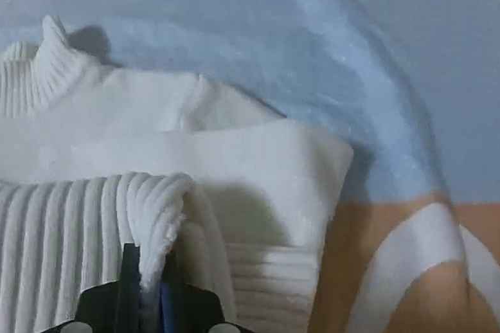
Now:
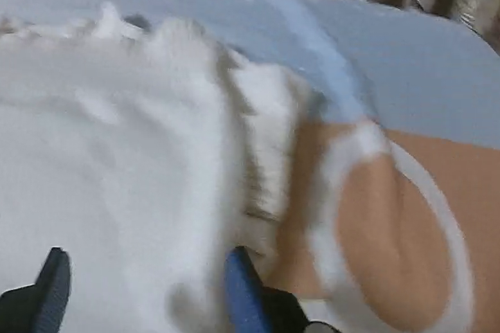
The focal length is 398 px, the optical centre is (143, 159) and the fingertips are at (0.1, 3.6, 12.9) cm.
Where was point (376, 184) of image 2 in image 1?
[437, 315]
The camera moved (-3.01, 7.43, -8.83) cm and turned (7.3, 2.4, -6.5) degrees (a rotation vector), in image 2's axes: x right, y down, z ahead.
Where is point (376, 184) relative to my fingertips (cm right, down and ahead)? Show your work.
In image 1: (437, 315)
Lens distortion: too large to triangulate
Depth by eye ≈ 20.0 cm
Right of the camera ≈ 13.4 cm
Down from the camera ≈ 1.4 cm
Offset = (right, down, depth) − fingertips = (13.4, 1.4, 20.0) − (0.1, 3.6, 12.9) = (13.3, -2.2, 7.1) cm
Between the fingers? no
